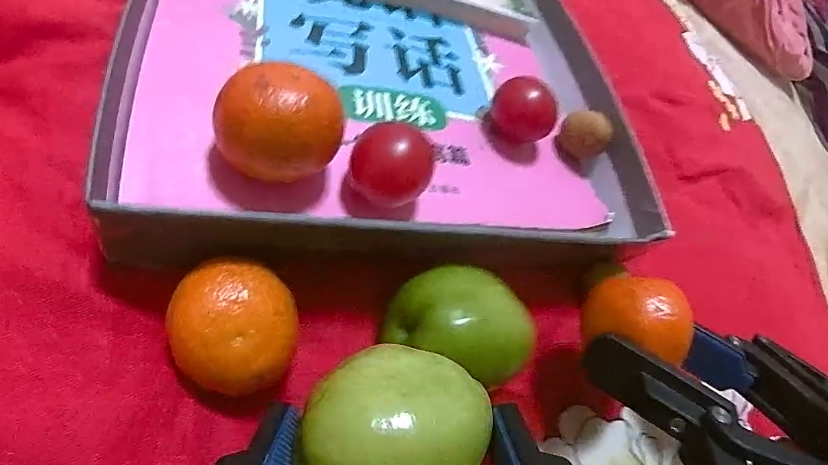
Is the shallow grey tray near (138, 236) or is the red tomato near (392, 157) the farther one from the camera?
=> the red tomato
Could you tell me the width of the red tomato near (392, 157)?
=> 2.7 cm
